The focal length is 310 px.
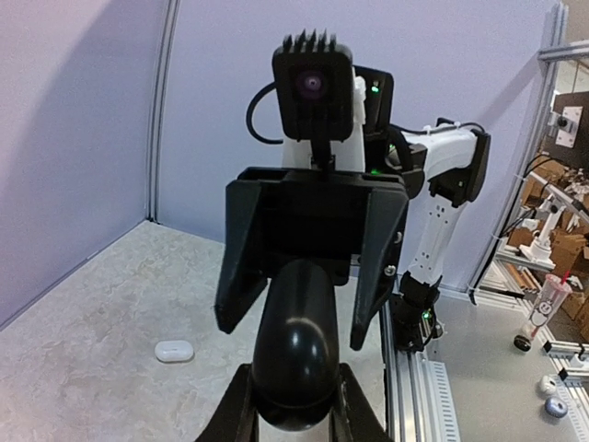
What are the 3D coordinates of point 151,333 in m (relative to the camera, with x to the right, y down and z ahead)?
(-0.260, 0.215, 0.513)

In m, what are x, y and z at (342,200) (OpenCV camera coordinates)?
(0.028, -0.009, 0.171)

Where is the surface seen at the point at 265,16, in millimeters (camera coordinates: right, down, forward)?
(-68, -511, 685)

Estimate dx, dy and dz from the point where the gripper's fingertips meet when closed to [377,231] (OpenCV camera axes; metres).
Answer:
(0.039, -0.046, 0.048)

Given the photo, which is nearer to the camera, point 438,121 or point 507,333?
point 438,121

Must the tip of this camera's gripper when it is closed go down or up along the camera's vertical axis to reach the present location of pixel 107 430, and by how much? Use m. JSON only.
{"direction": "down", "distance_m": 0.248}

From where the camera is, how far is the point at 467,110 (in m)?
0.673

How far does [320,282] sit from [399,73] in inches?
28.78

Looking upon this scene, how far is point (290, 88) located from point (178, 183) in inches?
32.82

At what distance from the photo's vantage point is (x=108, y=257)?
2.235 ft

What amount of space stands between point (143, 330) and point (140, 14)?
0.728m

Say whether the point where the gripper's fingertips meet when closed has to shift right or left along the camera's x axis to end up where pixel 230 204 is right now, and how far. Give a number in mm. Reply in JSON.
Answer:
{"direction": "left", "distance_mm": 32}

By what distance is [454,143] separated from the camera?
0.366m

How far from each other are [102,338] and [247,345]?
271 millimetres

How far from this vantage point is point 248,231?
0.149 metres

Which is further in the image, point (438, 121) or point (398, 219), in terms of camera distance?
point (438, 121)

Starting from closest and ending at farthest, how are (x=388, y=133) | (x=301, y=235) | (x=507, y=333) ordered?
(x=301, y=235) < (x=388, y=133) < (x=507, y=333)

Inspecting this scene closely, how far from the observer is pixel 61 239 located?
22.32 inches

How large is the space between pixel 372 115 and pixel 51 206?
25.02 inches

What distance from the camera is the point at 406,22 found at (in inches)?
24.72

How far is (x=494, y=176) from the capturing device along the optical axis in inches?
28.17

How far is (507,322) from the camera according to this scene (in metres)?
0.728

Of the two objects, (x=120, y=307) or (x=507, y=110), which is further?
(x=507, y=110)

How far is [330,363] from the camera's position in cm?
7.6

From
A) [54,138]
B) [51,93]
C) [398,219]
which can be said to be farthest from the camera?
[54,138]

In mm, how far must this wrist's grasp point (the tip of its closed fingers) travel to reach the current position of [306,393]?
23

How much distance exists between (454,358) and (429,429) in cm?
21.5
